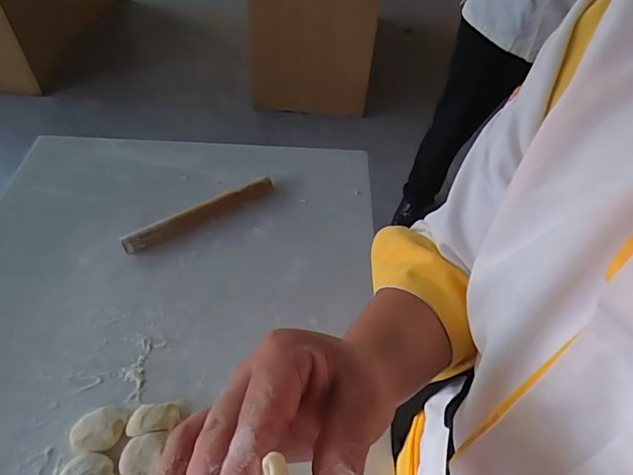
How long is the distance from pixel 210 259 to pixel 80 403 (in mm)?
243

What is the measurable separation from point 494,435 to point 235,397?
0.144m

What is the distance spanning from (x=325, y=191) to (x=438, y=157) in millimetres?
921

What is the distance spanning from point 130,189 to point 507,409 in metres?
0.679

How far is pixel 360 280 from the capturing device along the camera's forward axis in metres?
0.653

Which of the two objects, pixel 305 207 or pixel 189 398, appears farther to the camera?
pixel 305 207

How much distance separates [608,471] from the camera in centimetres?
20.5

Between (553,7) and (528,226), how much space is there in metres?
1.004

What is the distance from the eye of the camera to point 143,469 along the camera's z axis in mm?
465

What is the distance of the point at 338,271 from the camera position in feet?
2.186

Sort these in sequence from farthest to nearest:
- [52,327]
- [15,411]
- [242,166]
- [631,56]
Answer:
[242,166] → [52,327] → [15,411] → [631,56]

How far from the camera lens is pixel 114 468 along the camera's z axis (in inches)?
18.63

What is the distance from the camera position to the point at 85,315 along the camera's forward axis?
0.590m

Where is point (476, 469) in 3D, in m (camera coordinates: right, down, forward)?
(0.091, 0.131, 0.253)

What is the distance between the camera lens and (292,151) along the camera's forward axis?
820 mm

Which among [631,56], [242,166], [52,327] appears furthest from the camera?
[242,166]

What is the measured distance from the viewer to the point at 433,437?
1.248 feet

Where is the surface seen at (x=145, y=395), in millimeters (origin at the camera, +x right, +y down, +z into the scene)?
(-204, 189, 532)

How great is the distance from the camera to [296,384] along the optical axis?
0.187 metres

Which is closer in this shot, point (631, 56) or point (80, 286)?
point (631, 56)

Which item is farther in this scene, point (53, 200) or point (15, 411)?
point (53, 200)

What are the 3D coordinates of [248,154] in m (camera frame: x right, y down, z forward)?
(-0.123, -0.151, 0.807)

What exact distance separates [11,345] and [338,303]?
0.419m
